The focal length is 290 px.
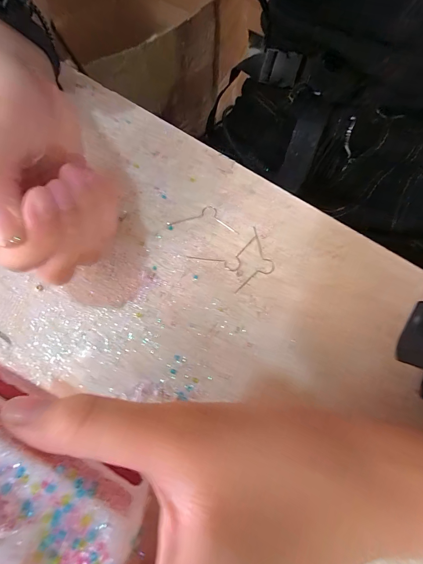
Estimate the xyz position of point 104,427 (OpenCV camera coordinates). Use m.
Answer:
(-0.032, 0.043, 0.087)

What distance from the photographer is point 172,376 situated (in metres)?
0.153

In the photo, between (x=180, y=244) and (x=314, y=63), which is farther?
(x=314, y=63)

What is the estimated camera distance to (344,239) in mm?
172

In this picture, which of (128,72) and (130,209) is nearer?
(130,209)

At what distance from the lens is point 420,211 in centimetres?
28.8

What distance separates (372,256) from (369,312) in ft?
0.105

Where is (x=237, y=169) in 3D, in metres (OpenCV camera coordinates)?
(0.018, -0.079, 0.204)

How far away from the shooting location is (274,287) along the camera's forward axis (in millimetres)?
169

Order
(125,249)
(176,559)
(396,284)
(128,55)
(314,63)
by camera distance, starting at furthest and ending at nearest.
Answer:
(128,55), (314,63), (125,249), (396,284), (176,559)

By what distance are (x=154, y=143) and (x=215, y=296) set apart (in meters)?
0.127

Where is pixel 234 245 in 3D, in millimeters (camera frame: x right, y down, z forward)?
(14, -22, 181)

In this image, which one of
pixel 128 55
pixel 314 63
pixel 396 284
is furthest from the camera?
pixel 128 55

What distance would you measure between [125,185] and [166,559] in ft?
0.635

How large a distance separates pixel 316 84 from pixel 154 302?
250mm

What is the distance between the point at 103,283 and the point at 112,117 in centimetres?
14.2

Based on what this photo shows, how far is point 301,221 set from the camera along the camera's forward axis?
0.599 feet

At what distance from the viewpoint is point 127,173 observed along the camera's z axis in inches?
8.19

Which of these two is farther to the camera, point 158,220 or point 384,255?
point 158,220

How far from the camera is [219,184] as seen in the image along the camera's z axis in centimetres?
19.9

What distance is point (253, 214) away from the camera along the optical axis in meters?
0.188

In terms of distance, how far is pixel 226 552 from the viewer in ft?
0.245

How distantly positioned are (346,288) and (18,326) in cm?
18.6
